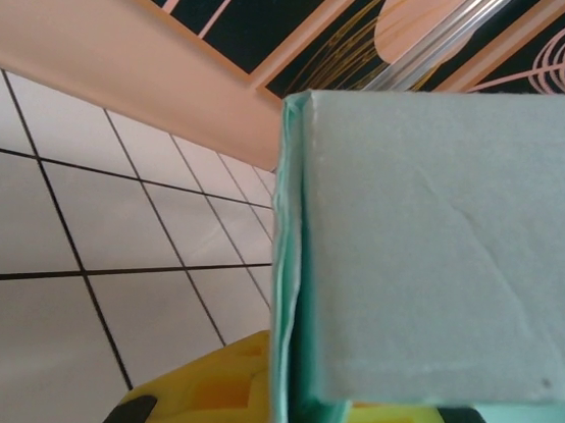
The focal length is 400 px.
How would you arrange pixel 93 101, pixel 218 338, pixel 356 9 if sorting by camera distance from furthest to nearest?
pixel 356 9 > pixel 93 101 > pixel 218 338

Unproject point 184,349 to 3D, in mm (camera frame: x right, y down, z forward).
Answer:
(-70, 97, 286)

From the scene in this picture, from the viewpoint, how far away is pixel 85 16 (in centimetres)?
36.2

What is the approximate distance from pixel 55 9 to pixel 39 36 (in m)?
0.029

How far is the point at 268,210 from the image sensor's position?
0.605 metres

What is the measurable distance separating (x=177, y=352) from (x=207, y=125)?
1.216ft

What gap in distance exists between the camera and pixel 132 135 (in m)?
0.427

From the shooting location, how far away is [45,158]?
11.77 inches

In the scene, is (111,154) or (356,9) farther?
(356,9)

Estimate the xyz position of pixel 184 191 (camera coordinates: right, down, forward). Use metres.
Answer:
(-0.106, -0.022, 0.436)

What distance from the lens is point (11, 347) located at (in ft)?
0.643

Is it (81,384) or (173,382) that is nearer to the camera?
(173,382)

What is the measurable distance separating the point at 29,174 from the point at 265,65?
0.360 meters

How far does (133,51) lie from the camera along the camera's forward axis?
1.371 ft

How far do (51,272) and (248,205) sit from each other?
33.0cm

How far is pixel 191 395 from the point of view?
66 millimetres

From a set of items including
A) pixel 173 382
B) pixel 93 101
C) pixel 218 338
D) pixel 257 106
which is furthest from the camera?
pixel 257 106

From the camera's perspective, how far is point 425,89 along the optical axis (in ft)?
2.402

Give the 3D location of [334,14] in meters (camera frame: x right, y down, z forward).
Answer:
(0.070, -0.267, 0.540)

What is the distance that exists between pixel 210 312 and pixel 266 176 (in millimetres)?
393

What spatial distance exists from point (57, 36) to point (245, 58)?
0.738 feet

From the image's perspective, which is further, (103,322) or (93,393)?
(103,322)

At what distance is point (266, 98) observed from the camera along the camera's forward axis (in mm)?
608
